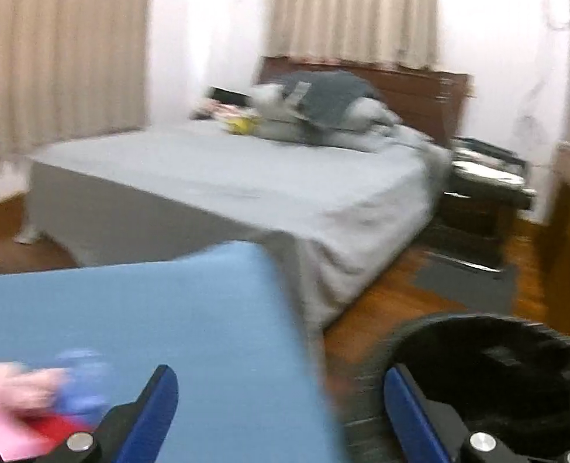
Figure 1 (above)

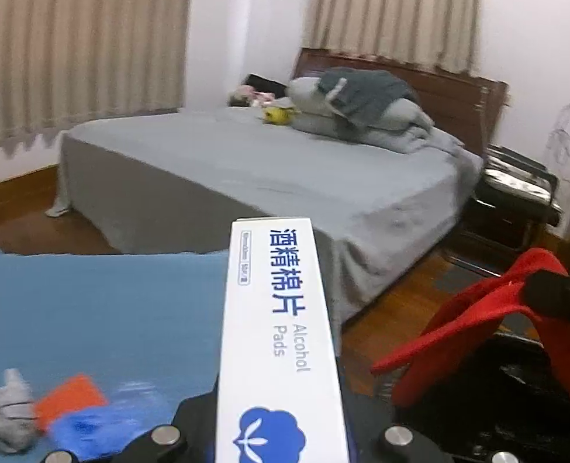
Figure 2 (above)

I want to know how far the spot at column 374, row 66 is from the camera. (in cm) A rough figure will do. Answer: 263
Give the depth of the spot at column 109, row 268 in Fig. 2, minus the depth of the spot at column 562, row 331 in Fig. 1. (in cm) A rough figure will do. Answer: -61
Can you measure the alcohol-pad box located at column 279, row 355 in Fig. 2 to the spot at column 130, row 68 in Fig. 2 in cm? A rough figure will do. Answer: 276
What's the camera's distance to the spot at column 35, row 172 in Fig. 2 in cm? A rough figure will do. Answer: 199
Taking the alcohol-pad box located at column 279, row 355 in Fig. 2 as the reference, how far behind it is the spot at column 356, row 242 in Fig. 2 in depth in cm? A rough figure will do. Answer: 80
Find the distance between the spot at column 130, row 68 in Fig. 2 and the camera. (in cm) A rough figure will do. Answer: 227
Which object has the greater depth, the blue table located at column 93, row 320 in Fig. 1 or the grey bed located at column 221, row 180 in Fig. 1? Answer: grey bed
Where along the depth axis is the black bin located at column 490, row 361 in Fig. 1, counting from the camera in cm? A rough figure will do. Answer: 36
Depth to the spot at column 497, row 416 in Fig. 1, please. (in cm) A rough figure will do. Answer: 34
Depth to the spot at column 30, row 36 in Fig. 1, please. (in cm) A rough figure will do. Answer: 164
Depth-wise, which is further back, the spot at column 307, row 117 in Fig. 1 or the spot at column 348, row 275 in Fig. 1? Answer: spot at column 307, row 117 in Fig. 1
